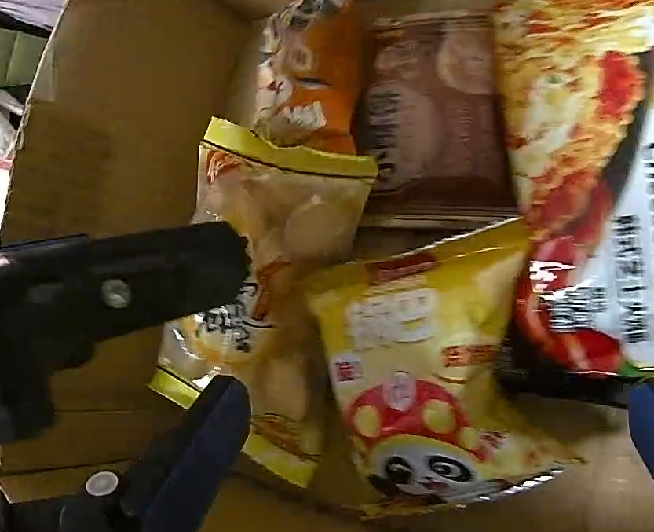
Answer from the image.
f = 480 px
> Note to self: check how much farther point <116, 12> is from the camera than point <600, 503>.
roughly 63 mm
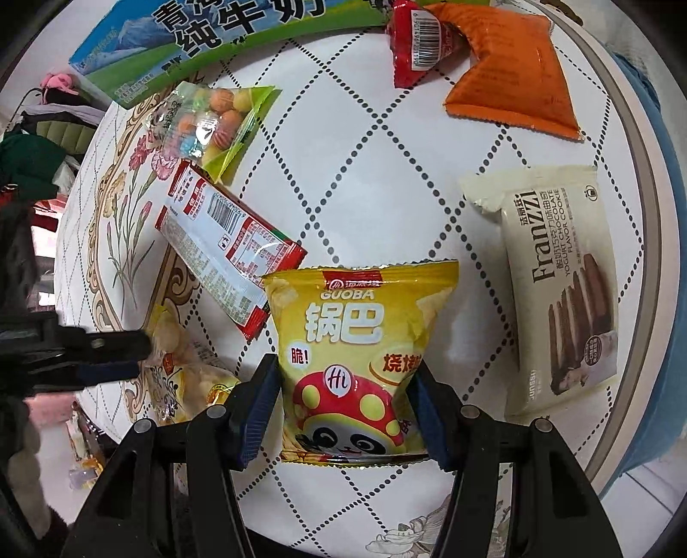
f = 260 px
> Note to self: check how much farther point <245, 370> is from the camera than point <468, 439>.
roughly 92 mm
